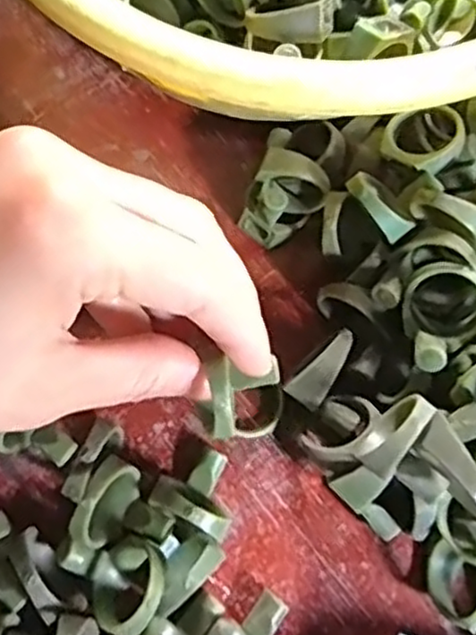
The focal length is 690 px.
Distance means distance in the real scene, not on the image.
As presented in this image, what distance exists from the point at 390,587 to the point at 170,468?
0.242 ft

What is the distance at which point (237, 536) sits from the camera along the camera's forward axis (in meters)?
0.22

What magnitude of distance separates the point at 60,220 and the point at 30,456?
11.3 centimetres

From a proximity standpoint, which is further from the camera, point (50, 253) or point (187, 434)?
point (187, 434)

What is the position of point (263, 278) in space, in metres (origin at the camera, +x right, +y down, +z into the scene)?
(0.008, -0.015, 0.244)

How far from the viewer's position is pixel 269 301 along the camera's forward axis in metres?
0.24

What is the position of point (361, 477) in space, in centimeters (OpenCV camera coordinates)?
(3.4, 4.4, 21.1)

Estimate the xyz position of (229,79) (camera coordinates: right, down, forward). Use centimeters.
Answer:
(-0.2, -6.3, 17.6)

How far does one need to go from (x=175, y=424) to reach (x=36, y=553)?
0.06 meters

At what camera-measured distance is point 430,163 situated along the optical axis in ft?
0.74

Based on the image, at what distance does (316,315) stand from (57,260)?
0.422 feet

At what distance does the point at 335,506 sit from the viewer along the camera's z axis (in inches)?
9.05

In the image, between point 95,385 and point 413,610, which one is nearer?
point 95,385

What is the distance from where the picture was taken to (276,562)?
0.732 ft

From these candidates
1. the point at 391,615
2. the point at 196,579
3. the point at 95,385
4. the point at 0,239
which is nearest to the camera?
the point at 0,239

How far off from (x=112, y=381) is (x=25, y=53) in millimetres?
156

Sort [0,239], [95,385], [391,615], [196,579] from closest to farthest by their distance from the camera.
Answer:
[0,239]
[95,385]
[196,579]
[391,615]

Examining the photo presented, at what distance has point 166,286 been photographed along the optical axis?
147 millimetres

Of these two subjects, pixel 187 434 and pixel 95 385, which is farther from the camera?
pixel 187 434

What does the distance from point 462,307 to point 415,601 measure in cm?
8.9

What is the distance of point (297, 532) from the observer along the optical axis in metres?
0.23

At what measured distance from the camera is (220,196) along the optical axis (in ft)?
0.82

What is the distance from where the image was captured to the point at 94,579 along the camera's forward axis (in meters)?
0.20
